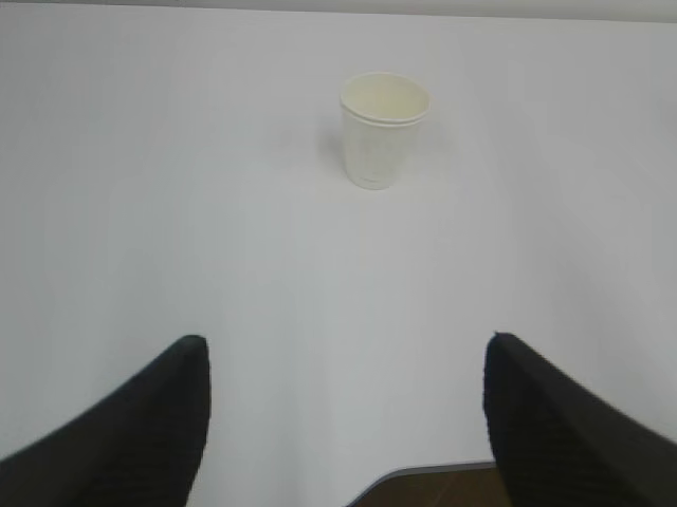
the point at x=46, y=398 distance from lens - 34.2 centimeters.
less depth (the point at x=618, y=434 vs the point at x=543, y=53) - The point at x=618, y=434.
the point at x=410, y=137 to the point at x=543, y=53 straight line - 31.7 centimeters.
